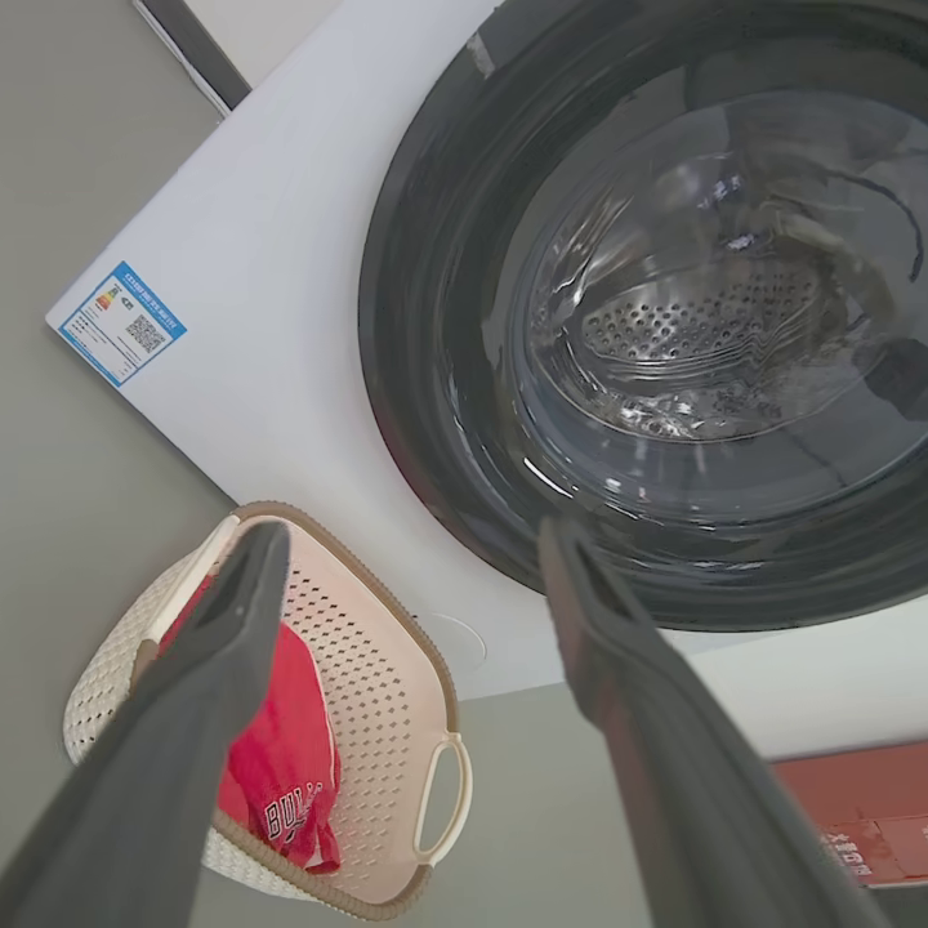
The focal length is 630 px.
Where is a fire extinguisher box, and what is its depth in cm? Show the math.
Location: (897, 801)
Edges: (885, 748), (904, 883)
Span in pixels = √((904 − 885)² + (883 − 748)²) = 136 px
Real span ≈ 27.7 cm
Depth = focal length × real span / span in pixels = 630 × 27.7 / 136 = 128.3 cm
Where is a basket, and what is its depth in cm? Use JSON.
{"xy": [388, 687], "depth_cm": 59.4}
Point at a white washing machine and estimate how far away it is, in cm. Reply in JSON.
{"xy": [731, 279], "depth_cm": 42.8}
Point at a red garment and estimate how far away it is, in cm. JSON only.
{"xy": [279, 788], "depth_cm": 47.0}
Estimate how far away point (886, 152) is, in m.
0.337
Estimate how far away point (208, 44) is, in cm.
78.7
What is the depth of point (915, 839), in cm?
127.0
